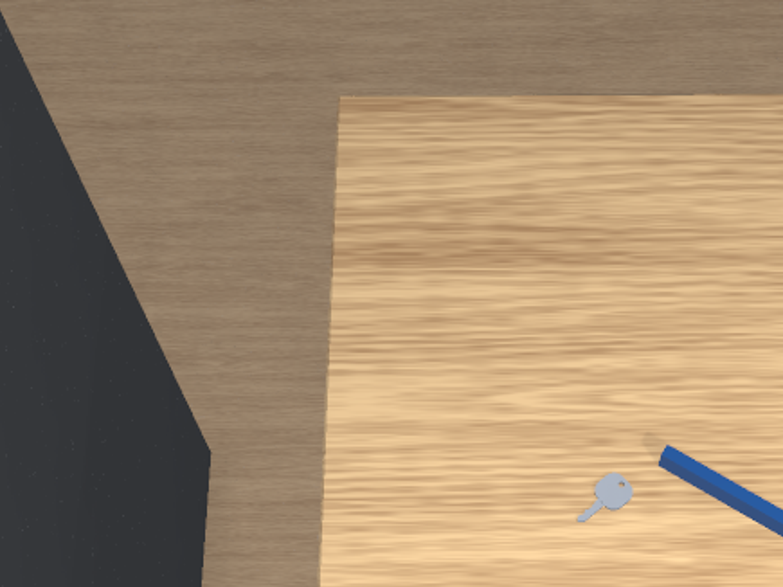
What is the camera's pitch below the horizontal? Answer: 64°
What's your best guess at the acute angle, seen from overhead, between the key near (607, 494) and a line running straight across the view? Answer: 39°
